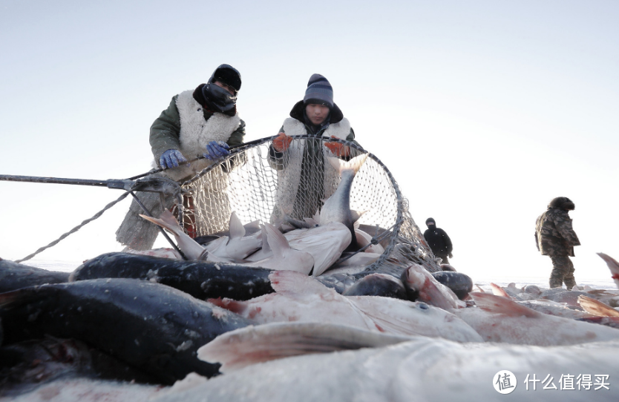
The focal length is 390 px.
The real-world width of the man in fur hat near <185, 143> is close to 0.49 m.
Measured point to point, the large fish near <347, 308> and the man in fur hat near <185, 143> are 2.14 m apart.
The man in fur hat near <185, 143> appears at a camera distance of 2.69 m.
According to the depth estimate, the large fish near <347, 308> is 0.88 m from the camera.
